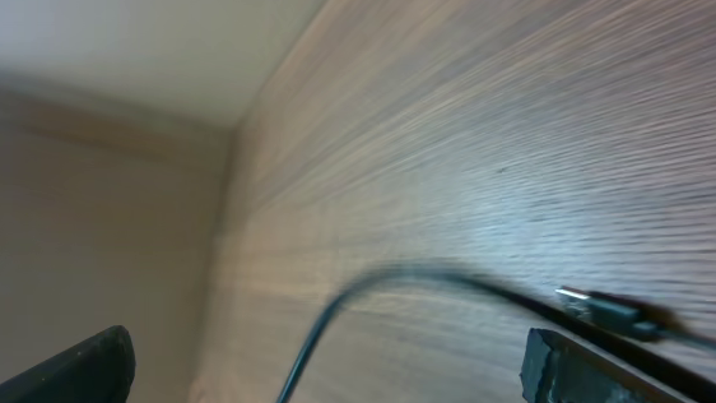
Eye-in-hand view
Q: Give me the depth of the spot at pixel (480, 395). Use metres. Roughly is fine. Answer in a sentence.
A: From the lens, the spot at pixel (480, 395) is about 0.21 m away.
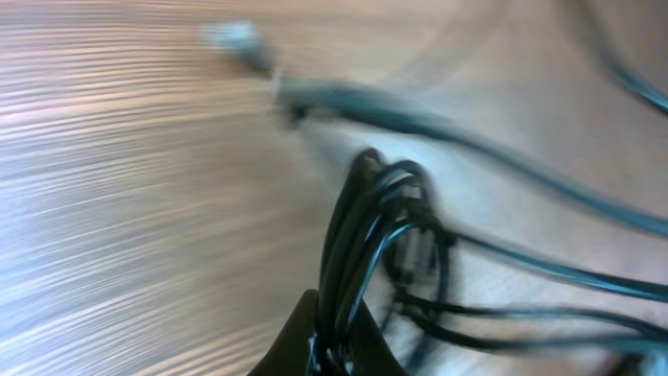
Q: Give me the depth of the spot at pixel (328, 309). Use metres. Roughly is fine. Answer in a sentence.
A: From the lens, the spot at pixel (328, 309) is about 0.08 m away.
